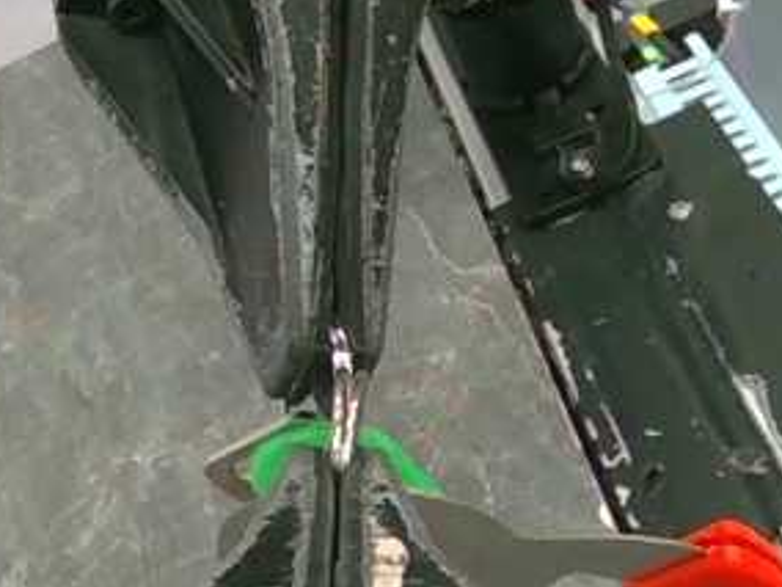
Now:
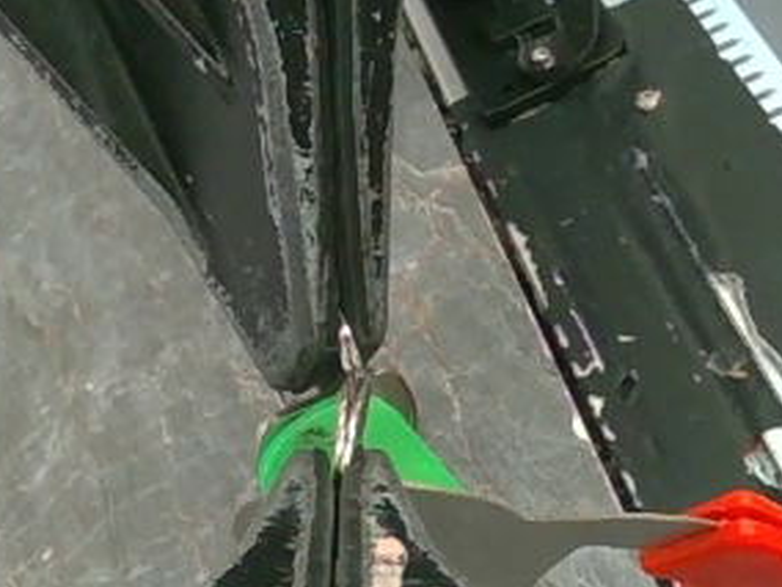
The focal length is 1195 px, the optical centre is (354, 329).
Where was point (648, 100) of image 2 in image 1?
[680, 211]
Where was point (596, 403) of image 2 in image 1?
[622, 493]
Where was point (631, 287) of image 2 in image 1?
[659, 385]
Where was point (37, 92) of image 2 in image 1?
[100, 178]
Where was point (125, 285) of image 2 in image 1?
[176, 363]
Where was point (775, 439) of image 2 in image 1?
out of view
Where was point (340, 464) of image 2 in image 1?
on the gripper
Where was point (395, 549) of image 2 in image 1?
on the gripper
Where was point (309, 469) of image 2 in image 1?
on the gripper
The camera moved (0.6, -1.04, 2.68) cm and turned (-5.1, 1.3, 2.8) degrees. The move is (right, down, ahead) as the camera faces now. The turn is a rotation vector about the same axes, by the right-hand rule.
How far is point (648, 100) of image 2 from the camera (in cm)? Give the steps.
Match in image 1: (680, 211)
Lens distortion: small
Without the rotation = (680, 211) rotated by (5.1, -1.3, -2.8) degrees = (646, 88)
Disparity in y = 88 - 100 = -12 px
Pixels from centre = 88 - 329 = -241 px
Depth = (focal length × move down - pixels from centre × move ahead) / disparity = (1195 × (-1.04) - (-241) × 2.68) / (-12) = (-1242.8 - (-645.88)) / (-12) = -596.92 / (-12) = 49.7 cm
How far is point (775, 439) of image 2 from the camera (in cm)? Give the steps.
Match in image 1: out of view, so can't triangulate
Estimated depth ≈ 40.2 cm
